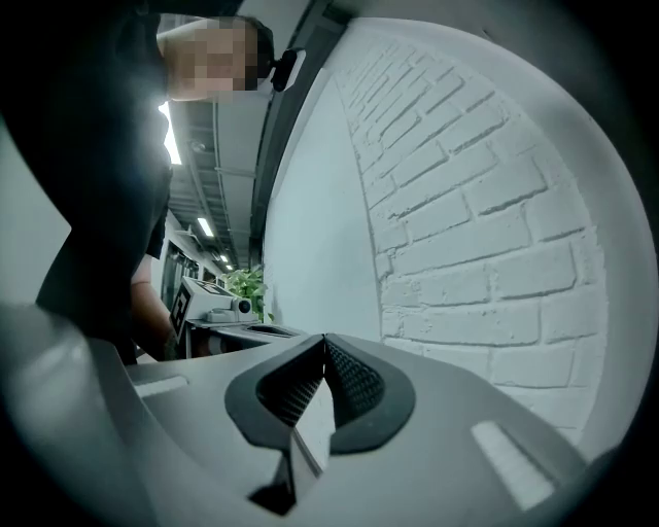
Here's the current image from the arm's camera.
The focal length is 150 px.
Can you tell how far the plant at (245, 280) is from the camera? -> ~1.178 m
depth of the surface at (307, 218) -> ~0.759 m
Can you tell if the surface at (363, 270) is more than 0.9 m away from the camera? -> no
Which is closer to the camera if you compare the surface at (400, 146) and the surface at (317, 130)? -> the surface at (400, 146)
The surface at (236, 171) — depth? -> ~1.591 m
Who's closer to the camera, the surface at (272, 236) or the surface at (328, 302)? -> the surface at (328, 302)
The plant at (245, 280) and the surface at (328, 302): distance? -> ~0.941 m
